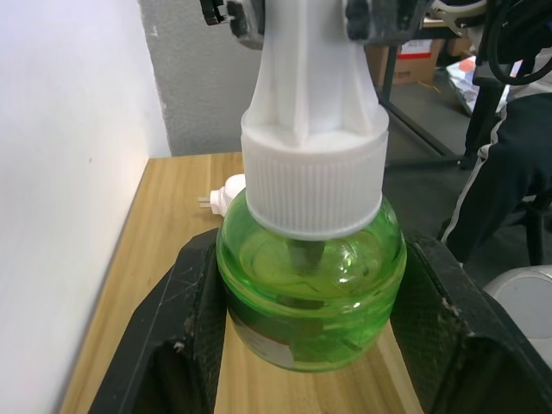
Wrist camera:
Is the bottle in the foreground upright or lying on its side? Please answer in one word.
Upright
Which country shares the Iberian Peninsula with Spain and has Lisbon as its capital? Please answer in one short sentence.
The country is Portugal.
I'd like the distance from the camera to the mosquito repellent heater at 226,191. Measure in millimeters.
363
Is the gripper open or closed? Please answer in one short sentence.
The gripper is closed around an object.
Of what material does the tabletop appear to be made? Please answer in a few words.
Wood or wood-effect laminate
